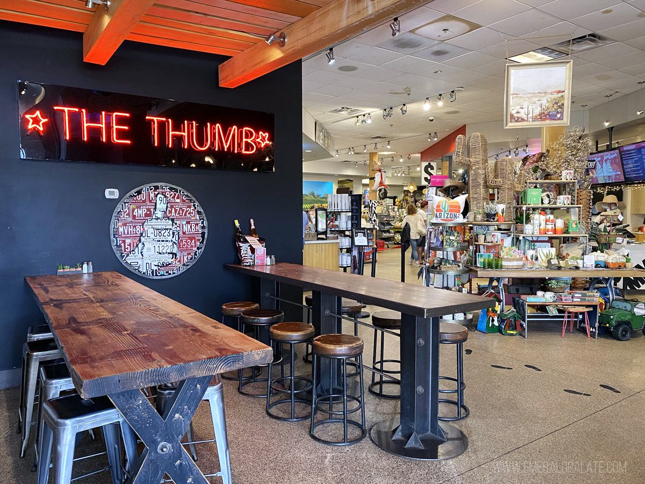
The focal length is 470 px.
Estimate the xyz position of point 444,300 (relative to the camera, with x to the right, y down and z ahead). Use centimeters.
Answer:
(72, 35, 279)

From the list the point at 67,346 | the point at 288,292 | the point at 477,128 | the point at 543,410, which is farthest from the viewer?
the point at 477,128

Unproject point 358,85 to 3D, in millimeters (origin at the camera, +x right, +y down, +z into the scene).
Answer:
(598, -2572, 7789)

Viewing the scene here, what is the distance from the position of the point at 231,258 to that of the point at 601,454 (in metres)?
3.46

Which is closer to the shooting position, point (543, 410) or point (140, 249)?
point (543, 410)

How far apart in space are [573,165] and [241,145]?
422 cm

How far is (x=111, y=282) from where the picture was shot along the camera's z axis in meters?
3.49

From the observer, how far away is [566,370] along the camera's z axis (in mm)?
4242

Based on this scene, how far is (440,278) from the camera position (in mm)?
5910

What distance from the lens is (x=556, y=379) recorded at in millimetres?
4008

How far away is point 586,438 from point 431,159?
12.1 m

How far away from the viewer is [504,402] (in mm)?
3518

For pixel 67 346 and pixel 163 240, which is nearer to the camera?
pixel 67 346

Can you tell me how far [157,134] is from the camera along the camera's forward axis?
433cm

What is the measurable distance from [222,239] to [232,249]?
5.9 inches

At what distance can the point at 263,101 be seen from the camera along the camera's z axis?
4984 millimetres

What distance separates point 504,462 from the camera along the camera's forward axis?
8.71ft

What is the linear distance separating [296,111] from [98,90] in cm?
199

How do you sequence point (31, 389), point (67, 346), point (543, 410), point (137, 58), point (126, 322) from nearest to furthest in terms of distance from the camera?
point (67, 346), point (126, 322), point (31, 389), point (543, 410), point (137, 58)

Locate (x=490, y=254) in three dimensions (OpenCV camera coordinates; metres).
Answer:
(2.03, 0.15, 5.70)

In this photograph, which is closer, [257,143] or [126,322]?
[126,322]

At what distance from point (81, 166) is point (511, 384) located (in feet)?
13.3

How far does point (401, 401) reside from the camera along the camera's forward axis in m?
2.92
